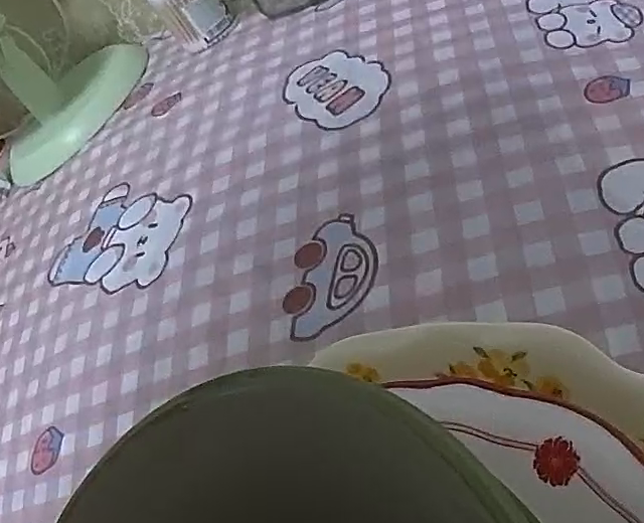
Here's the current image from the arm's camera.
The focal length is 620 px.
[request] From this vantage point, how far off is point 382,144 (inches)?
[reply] 13.3 inches or so.
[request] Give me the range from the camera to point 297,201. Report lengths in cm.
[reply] It's 33.9 centimeters away.
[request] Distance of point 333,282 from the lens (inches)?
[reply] Around 11.5 inches.
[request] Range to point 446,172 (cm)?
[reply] Approximately 30.3 centimeters.
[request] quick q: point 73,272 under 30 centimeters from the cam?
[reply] No
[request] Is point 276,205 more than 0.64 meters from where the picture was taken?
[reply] No
